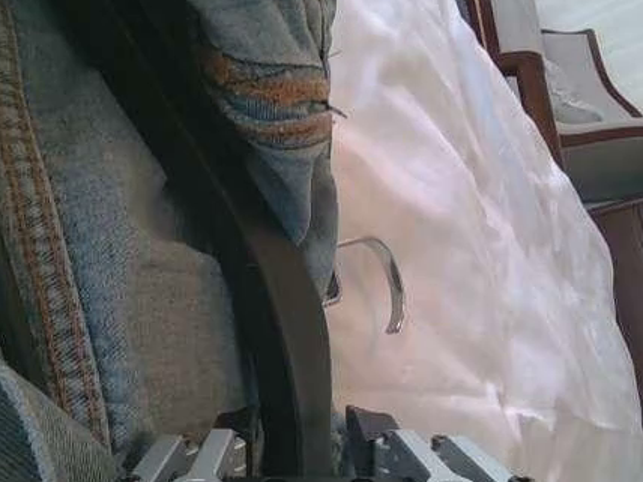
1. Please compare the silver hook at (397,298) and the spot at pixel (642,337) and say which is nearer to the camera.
silver hook at (397,298)
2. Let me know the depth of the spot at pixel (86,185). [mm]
186
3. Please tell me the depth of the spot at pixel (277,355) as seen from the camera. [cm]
23.2
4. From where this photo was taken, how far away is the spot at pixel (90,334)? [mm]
174
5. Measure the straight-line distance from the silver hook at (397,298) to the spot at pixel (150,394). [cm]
20.9
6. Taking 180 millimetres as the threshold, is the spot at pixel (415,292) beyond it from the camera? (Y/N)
Y.
